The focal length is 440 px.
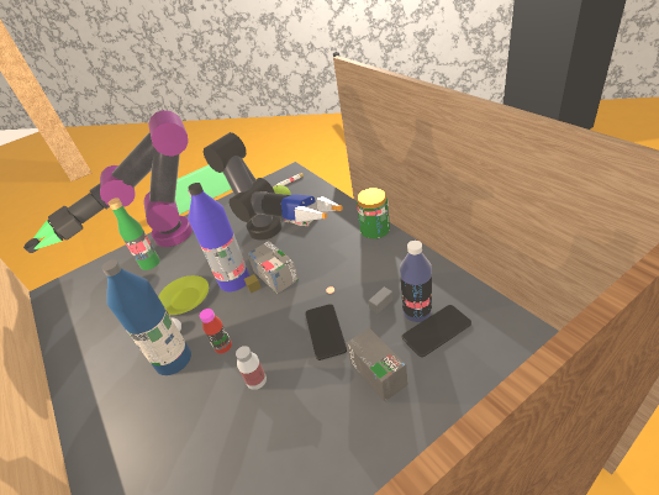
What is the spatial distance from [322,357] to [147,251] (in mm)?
643

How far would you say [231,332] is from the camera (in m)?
1.068

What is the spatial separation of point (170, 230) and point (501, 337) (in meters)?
0.995

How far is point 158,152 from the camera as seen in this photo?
1222 mm

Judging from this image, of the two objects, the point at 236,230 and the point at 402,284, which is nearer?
the point at 402,284

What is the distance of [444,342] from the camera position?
3.108ft

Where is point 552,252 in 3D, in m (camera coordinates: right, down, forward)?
(0.593, 0.014, 1.160)

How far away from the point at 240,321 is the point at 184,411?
0.248 metres

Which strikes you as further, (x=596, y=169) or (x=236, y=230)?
(x=236, y=230)

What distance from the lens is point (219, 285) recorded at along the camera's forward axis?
46.99 inches

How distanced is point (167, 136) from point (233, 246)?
1.193 ft

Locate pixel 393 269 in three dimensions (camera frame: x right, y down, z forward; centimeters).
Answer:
(16.7, 5.9, 114.4)

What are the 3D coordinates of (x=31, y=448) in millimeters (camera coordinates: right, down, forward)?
(-535, 362, 784)

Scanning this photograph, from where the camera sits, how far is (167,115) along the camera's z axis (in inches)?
47.63

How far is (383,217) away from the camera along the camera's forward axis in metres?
1.200

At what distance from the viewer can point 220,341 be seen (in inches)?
39.30

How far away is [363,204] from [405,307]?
322 millimetres

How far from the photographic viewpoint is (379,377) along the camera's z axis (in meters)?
0.829

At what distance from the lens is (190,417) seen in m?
0.911

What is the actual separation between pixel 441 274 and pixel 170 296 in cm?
72.3
